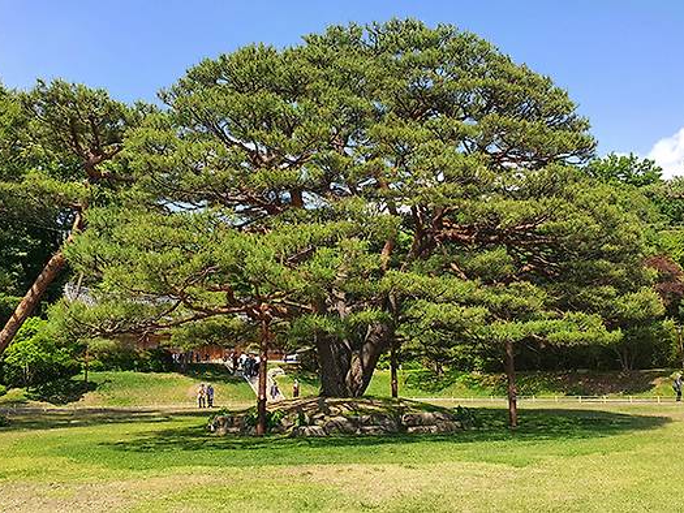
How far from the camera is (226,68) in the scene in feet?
53.1

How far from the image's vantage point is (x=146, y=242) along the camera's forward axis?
41.1 feet

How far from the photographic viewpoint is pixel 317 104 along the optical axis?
50.4ft

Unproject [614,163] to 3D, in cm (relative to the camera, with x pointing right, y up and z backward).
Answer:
(2364, 809, -5459)

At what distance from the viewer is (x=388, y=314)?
47.0 ft

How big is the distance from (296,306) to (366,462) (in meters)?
4.99

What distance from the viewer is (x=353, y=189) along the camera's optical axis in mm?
15558

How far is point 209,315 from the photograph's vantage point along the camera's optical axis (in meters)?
14.9

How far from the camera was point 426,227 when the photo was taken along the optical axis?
16.8 m

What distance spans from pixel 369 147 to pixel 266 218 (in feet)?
10.4

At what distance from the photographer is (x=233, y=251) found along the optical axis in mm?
12074

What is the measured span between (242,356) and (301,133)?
28.8 m

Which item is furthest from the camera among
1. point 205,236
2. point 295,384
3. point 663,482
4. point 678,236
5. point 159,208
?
point 678,236

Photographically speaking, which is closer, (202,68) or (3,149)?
(202,68)

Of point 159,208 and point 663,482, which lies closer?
point 663,482

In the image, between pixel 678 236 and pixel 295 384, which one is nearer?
pixel 295 384

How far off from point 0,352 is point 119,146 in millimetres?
8154

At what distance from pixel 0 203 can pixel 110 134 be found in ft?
12.9

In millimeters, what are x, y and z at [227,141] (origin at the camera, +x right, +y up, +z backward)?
(-2809, 2832, -15873)

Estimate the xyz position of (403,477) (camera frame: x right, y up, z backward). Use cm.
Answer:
(86, -310, -897)

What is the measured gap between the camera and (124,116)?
67.2 ft

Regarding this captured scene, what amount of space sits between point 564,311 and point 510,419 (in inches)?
135

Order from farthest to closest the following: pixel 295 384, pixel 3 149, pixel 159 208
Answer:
pixel 295 384 > pixel 3 149 > pixel 159 208
